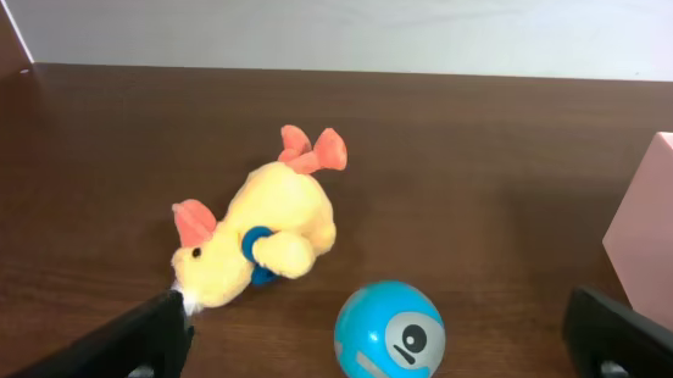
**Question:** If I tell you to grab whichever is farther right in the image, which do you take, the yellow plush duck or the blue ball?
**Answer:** The blue ball

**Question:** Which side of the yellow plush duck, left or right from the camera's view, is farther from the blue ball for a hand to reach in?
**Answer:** Left

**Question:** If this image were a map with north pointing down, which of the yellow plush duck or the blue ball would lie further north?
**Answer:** The blue ball

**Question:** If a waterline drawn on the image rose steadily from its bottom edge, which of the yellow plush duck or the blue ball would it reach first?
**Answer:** The blue ball

